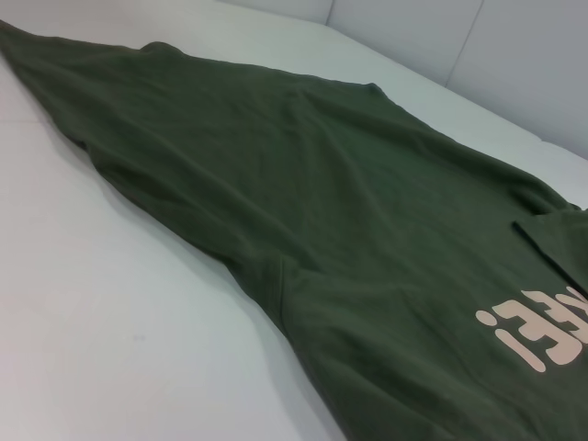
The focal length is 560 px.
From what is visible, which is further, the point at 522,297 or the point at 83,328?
the point at 522,297

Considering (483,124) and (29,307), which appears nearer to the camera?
(29,307)

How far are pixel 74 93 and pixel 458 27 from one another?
84.5cm

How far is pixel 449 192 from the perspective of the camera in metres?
0.541

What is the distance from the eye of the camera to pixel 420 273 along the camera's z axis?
37.5cm

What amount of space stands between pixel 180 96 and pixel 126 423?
1.287 feet

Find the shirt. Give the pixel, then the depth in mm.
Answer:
(350,230), 401 mm

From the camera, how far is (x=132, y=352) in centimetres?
24.0

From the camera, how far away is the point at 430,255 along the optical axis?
0.405 m

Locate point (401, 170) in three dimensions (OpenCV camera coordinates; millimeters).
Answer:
(113, -54, 556)

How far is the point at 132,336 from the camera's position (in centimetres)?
24.8

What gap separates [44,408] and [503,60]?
3.338ft

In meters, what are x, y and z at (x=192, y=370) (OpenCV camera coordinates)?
(-0.041, 0.063, 0.241)

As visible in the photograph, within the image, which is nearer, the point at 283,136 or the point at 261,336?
the point at 261,336

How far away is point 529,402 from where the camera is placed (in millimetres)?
287

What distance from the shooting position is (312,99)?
2.179 ft

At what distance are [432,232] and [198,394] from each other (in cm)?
26.8

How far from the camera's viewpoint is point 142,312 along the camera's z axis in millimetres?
263
